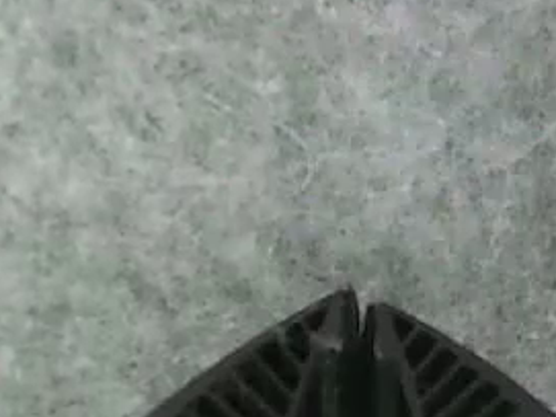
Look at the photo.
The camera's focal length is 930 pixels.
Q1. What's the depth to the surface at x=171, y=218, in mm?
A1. approximately 130 millimeters

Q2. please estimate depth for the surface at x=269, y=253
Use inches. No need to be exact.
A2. approximately 5 inches

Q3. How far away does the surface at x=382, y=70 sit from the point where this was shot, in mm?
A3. approximately 134 millimeters

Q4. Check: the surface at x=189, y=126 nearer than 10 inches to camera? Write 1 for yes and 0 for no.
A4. 1

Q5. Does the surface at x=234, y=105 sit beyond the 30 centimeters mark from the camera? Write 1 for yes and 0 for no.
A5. 0

